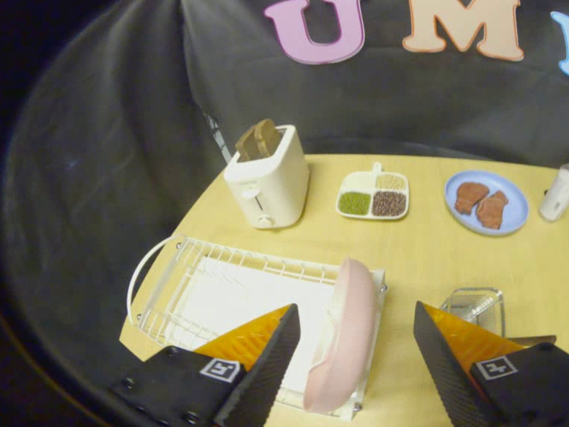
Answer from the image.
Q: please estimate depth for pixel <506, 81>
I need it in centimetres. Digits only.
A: 34.6
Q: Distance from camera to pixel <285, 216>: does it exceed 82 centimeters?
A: no
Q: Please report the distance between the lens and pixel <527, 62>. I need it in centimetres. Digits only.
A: 25.7
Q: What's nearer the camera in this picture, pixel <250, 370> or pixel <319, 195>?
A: pixel <250, 370>
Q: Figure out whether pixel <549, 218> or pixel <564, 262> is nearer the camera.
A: pixel <564, 262>
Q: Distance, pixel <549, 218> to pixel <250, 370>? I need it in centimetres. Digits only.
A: 59.9
